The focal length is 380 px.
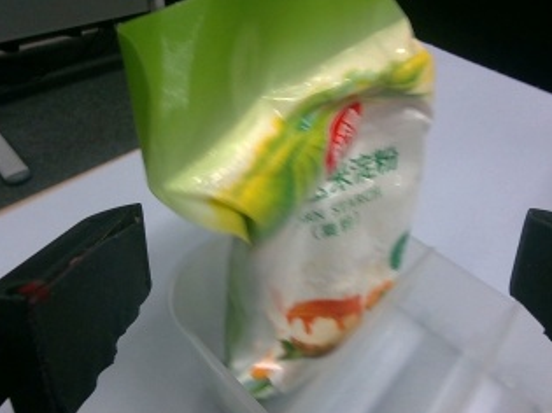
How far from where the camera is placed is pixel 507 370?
0.224 meters

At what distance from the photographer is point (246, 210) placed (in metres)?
0.094

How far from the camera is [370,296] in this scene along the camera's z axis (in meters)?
0.188

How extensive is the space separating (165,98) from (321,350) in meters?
0.139

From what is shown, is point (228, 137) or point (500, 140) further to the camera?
point (500, 140)

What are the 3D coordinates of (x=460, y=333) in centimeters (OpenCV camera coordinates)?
(11.3, 7.8, 22.6)

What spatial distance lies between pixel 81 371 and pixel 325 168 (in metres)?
0.086

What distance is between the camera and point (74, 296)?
2.28 inches

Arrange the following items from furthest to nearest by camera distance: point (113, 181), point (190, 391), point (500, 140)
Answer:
point (500, 140), point (113, 181), point (190, 391)

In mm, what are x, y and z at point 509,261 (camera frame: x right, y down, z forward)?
(181, 43, 285)

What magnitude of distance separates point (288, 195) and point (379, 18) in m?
0.086

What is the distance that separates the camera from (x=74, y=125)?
1.469 metres

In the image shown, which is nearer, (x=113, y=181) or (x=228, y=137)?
(x=228, y=137)

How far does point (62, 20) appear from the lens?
1.415m

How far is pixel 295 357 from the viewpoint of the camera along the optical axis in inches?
6.69

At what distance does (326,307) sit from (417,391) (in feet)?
0.308

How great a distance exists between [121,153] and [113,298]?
4.652 ft

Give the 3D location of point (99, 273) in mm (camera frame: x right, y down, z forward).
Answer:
(-29, 11, 64)

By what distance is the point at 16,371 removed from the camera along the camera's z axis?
0.053 meters

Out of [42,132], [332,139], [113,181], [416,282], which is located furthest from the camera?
[42,132]

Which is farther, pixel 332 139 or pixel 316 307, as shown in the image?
pixel 316 307

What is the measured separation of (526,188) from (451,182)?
75 millimetres

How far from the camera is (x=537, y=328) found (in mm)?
245
